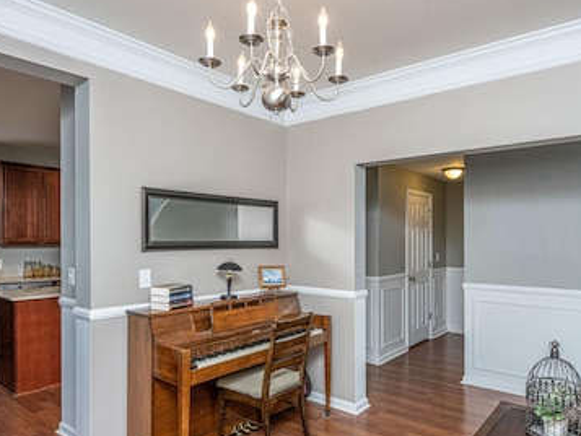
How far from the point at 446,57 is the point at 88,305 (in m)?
2.76

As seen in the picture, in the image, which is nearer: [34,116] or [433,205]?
[34,116]

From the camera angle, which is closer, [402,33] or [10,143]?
[402,33]

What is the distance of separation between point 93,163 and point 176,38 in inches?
35.8

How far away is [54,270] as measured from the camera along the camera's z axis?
19.0 feet

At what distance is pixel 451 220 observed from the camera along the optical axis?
21.7 ft

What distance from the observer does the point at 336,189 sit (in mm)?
3613

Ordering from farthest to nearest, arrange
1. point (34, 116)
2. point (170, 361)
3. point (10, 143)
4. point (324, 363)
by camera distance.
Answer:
point (10, 143) > point (34, 116) > point (324, 363) > point (170, 361)

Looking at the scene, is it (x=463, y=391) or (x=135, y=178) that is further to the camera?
(x=463, y=391)

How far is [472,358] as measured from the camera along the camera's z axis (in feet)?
13.5

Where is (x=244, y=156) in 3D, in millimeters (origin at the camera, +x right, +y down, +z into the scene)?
(-363, -480, 3600)

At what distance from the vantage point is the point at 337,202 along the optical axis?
3.60m

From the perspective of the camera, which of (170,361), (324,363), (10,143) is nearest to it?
(170,361)

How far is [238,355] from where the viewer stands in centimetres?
274

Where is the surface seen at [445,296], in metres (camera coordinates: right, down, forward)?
(2.32, 1.20, 6.40)

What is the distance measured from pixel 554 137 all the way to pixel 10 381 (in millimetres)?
4669

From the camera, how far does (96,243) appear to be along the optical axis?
264cm

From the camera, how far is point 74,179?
120 inches

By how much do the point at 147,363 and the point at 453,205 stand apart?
17.5ft

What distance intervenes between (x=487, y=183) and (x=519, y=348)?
1.58m

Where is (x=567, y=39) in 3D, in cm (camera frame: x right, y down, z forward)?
(160, -102, 256)

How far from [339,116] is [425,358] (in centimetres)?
304

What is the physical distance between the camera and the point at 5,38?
236 cm
